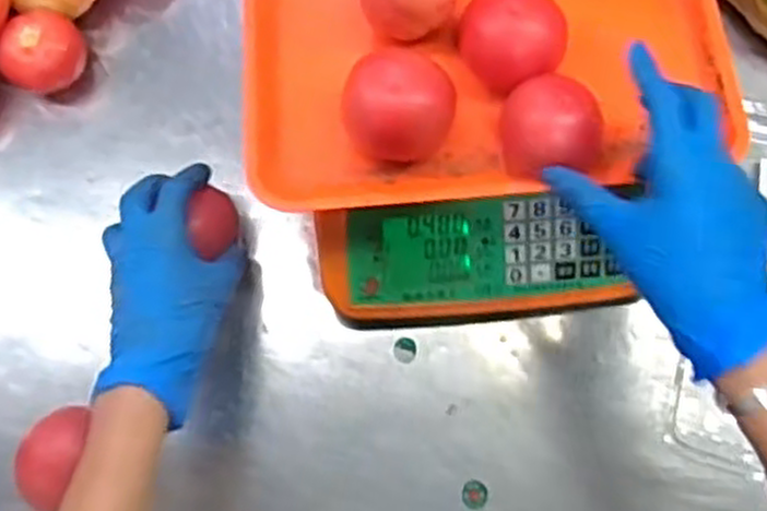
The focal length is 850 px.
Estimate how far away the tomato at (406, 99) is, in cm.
49.2
